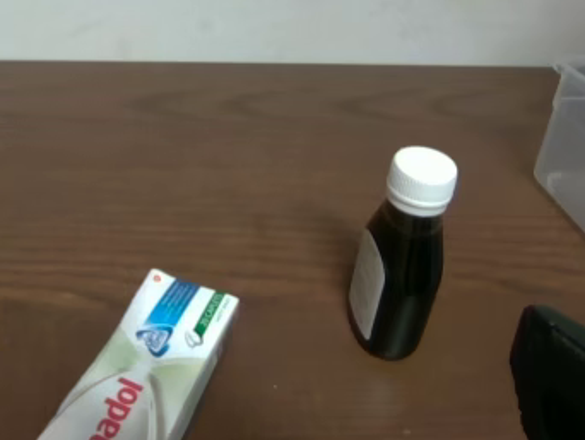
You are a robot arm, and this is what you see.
Does the toothpaste box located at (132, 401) lie left or right of the jaws? Answer in a sentence.
Answer:
In this image, the toothpaste box sits on the gripper's left.
The dark bottle closer than 8 centimeters to the fingertips? Yes or no?
Answer:
no
How far is the toothpaste box in front of your fingers, counting only the direction they point? Answer in a sentence.
Answer:
Along where the gripper points, the separation between its tips and the toothpaste box is 9.1 centimeters.
